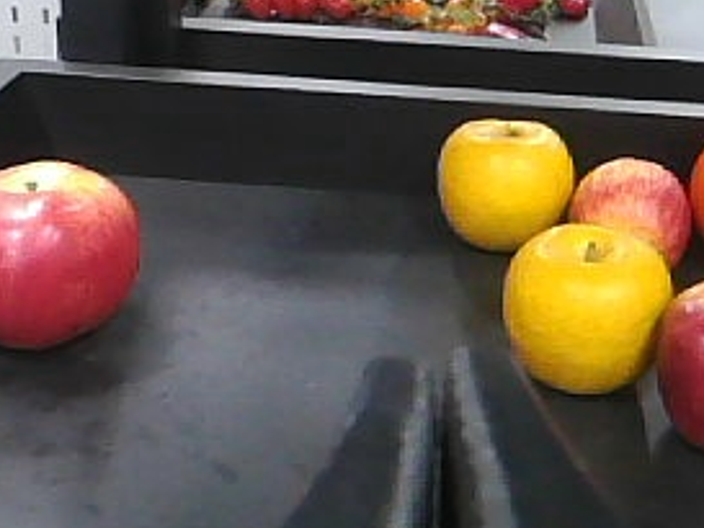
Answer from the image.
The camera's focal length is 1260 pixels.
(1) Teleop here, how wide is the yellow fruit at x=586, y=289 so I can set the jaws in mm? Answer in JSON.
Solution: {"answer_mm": 76}
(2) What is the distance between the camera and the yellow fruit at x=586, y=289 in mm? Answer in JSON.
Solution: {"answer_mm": 600}
